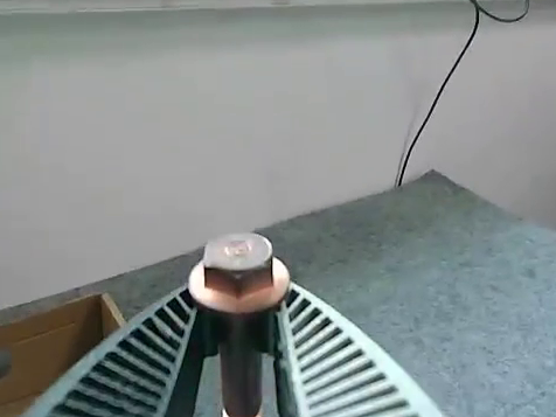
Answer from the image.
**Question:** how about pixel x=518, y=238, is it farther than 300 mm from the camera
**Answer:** yes

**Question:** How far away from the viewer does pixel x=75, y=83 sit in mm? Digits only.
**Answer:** 384

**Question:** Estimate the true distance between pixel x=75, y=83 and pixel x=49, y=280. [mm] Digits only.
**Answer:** 175

